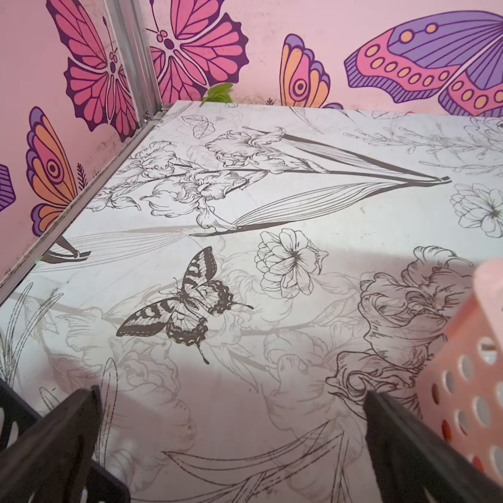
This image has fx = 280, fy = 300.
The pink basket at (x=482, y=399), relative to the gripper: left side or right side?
Right.

